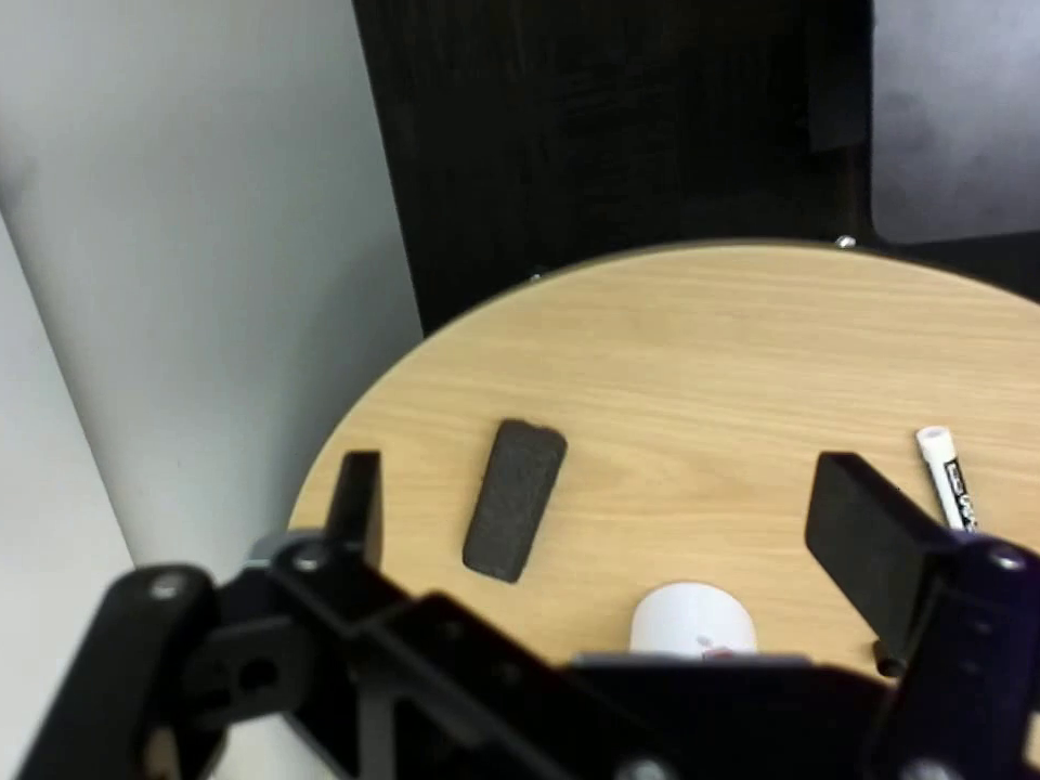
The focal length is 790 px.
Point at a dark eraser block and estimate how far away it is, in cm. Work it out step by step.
Pixel: (514, 501)
Edge pixels: (480, 489), (543, 510)
Size in pixels = sqrt((543 - 480)^2 + (510 - 489)^2) = 66 px
Physical size ≈ 4.9 cm
Depth = focal length * physical size / size in pixels = 790 * 4.9 / 66 = 58.7 cm
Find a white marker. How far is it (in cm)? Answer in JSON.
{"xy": [945, 478], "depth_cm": 51.1}
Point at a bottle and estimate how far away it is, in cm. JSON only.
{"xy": [692, 620], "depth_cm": 56.2}
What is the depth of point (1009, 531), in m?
0.53
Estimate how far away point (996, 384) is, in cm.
49.5
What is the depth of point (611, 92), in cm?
116.8
